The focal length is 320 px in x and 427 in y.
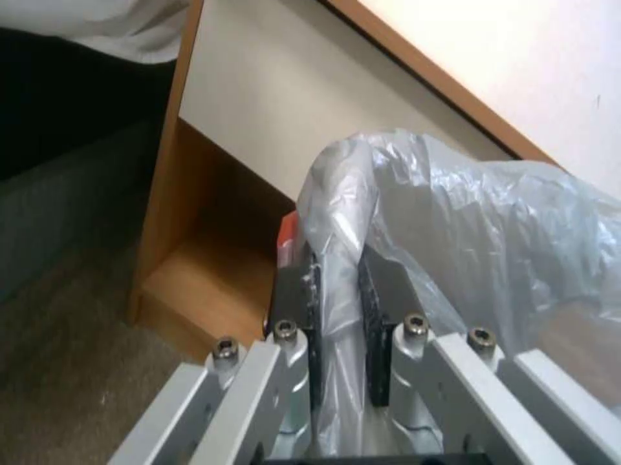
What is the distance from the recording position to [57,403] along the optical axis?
38.6cm

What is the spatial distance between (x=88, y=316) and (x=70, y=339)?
3.4cm

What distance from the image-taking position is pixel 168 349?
0.486 meters

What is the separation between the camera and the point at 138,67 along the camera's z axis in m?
0.402

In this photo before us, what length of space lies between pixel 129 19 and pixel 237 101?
0.123 m

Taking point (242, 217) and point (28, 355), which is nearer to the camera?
point (28, 355)

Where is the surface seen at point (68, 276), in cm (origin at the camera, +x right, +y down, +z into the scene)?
(-36.9, 4.6, 47.8)

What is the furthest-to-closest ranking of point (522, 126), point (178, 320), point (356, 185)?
point (522, 126)
point (178, 320)
point (356, 185)

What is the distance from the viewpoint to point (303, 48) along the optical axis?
0.310m

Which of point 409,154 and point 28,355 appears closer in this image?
point 409,154

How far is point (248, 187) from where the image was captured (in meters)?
0.705

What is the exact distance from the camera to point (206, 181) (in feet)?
1.779

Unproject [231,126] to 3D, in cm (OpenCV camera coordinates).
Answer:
(-8.6, -9.1, 35.0)

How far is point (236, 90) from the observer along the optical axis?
0.335 m

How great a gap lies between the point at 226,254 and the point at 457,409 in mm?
542

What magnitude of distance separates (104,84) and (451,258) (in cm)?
40.7

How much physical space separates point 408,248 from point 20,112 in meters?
0.364

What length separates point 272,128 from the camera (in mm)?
343

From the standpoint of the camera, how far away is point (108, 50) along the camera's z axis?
0.304 meters

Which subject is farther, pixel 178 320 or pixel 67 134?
pixel 178 320

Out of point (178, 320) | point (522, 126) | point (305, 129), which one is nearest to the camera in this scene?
point (305, 129)

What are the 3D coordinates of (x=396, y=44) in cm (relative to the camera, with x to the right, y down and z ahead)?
(7.7, -12.9, 28.1)

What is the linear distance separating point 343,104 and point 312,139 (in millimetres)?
43
